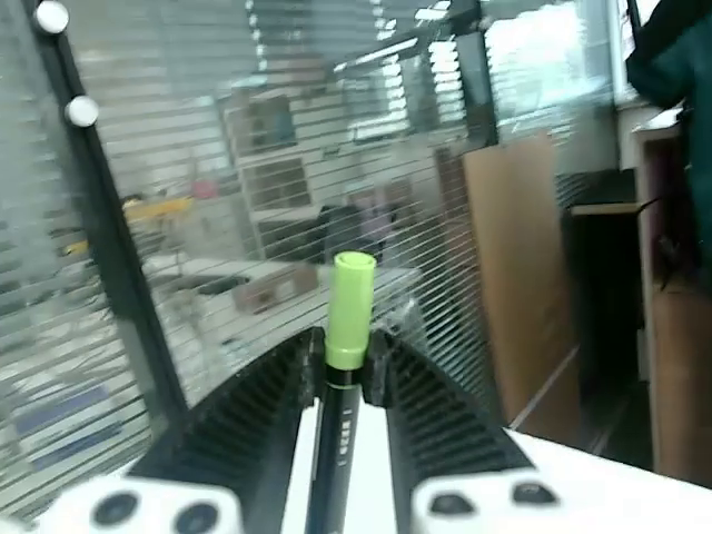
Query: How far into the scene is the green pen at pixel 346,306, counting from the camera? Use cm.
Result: 12.6 cm.
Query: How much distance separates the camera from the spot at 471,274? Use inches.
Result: It's 45.8 in away.
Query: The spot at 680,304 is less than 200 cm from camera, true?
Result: yep
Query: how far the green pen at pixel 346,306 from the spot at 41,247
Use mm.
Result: The distance is about 570 mm.
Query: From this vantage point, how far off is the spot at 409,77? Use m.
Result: Looks like 0.999 m.
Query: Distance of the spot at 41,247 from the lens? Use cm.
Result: Around 57.6 cm.
